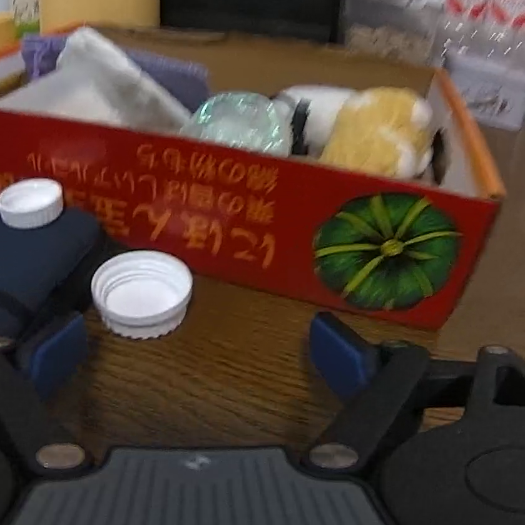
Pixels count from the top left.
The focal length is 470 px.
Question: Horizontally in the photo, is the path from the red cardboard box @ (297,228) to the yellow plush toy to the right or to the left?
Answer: right

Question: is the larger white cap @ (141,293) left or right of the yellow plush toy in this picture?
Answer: left

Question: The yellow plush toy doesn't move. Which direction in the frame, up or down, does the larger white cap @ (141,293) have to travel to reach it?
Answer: up

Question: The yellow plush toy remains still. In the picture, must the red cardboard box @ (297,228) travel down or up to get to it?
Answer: up

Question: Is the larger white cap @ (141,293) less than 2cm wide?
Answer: Nope

